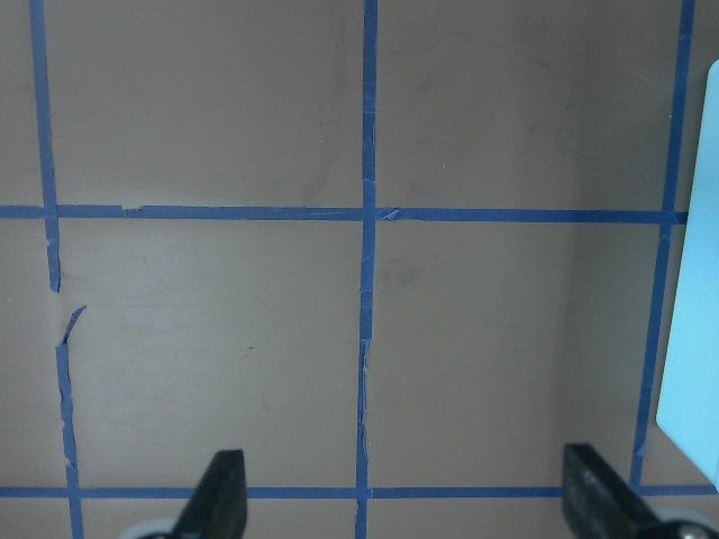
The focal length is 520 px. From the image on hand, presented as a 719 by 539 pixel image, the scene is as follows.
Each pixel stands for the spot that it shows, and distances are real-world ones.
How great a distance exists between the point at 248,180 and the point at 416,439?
0.837 ft

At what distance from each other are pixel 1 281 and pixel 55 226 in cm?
6.4

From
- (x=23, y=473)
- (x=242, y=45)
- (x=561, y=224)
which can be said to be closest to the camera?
(x=242, y=45)

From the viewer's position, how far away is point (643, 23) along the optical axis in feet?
1.270

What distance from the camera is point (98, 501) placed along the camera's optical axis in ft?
1.472

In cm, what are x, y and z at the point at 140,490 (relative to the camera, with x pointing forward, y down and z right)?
(44.8, 18.9, -19.0)

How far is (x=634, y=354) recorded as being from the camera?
17.13 inches

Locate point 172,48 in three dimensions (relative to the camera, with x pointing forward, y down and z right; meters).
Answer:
(0.383, -0.162, -0.139)

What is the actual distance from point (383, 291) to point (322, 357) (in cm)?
7.4

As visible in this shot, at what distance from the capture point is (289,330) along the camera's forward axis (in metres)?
0.424

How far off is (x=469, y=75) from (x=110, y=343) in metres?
0.351

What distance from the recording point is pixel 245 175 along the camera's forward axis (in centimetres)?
40.1

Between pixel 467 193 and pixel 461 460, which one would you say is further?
pixel 461 460

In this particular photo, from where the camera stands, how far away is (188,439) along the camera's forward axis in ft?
1.444

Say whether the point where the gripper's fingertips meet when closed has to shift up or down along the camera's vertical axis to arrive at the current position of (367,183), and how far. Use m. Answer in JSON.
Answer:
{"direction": "up", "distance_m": 0.124}

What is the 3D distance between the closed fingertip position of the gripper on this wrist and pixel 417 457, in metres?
0.308

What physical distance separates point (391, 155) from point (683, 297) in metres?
0.257

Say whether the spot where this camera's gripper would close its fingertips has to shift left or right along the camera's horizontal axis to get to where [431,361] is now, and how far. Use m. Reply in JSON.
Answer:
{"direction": "right", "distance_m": 0.046}

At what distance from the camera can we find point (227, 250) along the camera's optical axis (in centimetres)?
41.1

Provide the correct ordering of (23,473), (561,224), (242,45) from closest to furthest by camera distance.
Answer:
1. (242,45)
2. (561,224)
3. (23,473)

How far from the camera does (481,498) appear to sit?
0.456 metres

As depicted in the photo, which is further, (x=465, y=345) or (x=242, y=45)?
(x=465, y=345)

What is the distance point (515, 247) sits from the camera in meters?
0.416

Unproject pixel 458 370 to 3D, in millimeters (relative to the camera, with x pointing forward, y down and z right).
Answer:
(434, 83, 81)

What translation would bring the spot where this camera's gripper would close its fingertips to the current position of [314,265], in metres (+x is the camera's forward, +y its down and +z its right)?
(0.255, -0.061, -0.050)

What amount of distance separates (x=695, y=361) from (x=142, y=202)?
0.438m

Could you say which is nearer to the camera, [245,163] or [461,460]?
[245,163]
